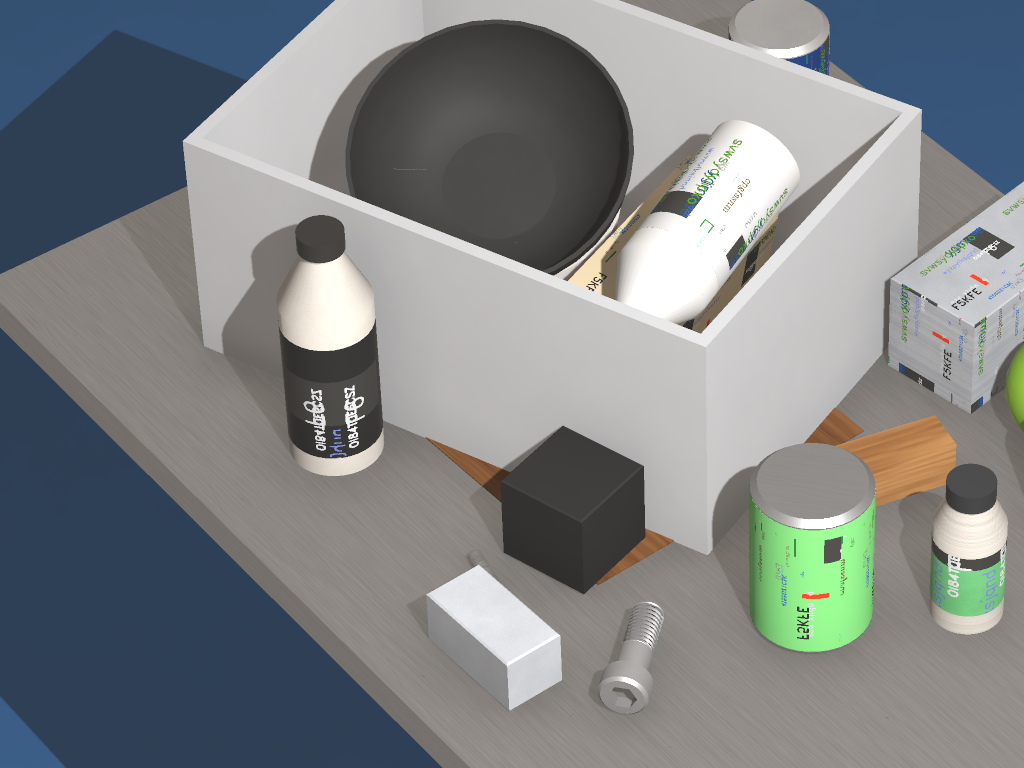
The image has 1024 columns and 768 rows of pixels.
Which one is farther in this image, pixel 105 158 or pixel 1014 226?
pixel 105 158

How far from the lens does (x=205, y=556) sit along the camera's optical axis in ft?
12.388

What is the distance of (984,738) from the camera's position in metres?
2.730

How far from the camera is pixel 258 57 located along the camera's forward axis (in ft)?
13.992

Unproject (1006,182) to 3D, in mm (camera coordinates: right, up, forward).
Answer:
(435, 177, 4095)

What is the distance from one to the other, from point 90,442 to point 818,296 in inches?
45.67

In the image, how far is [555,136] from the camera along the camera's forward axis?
2.986 meters

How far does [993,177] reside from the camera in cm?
410.1

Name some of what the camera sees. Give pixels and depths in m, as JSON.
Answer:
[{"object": "cube", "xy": [573, 509], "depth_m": 2.796}]

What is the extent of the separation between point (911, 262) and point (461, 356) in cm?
31.0

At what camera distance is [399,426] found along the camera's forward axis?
2949 mm

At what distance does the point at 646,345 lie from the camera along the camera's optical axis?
2.769 m

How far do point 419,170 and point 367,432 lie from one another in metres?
0.188

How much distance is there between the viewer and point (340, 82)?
302.9cm

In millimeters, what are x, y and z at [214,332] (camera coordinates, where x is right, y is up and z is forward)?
(-191, 33, 2999)

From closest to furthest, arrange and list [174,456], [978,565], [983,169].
[978,565] → [174,456] → [983,169]

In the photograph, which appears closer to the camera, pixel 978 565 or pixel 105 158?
pixel 978 565

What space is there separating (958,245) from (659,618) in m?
0.340
